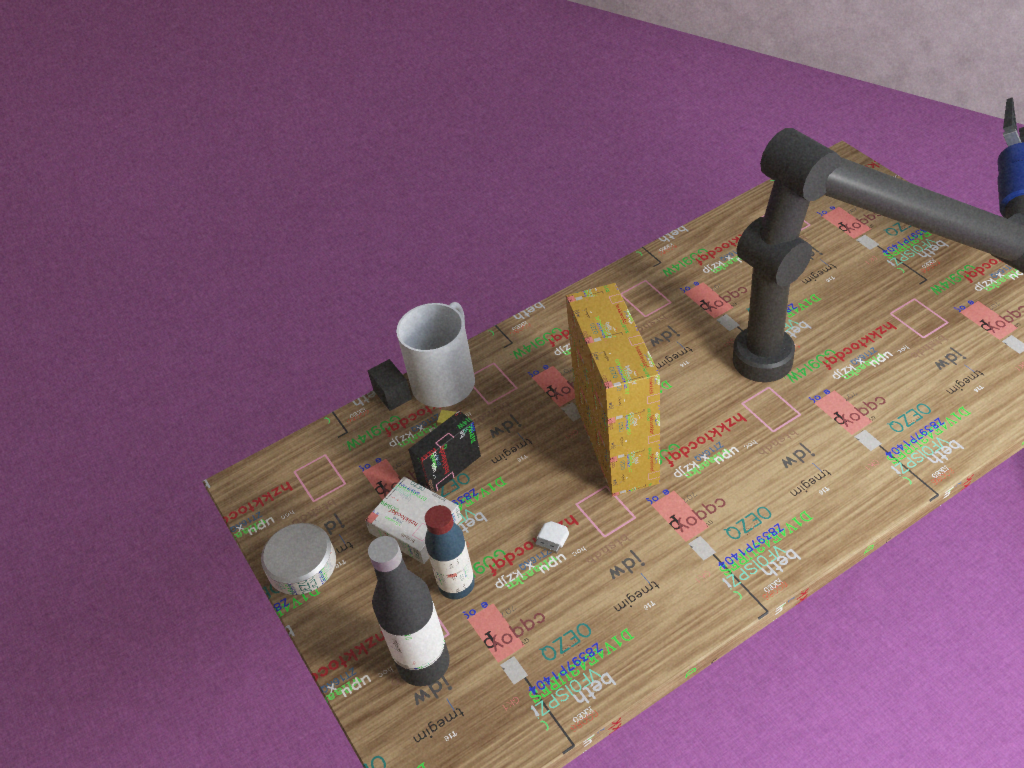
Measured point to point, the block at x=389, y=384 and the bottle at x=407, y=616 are 1.4ft apart.
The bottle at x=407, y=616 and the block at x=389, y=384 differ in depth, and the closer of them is the bottle.
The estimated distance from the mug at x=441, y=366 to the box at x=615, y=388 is 1.0ft.
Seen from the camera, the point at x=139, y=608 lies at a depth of 7.4ft.
